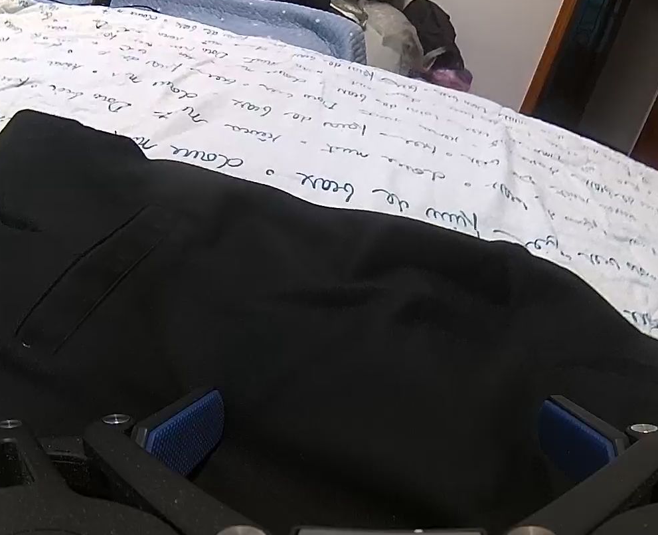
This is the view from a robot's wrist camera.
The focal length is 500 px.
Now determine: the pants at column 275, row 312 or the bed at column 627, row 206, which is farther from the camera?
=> The bed.
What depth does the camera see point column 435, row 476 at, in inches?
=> ~5.6 in.
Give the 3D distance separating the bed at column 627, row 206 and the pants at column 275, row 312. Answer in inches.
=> ~16.9 in.
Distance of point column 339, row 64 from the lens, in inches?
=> ~25.4 in.
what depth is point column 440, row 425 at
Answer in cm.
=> ~15.9 cm.
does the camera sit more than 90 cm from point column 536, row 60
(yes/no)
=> Yes.
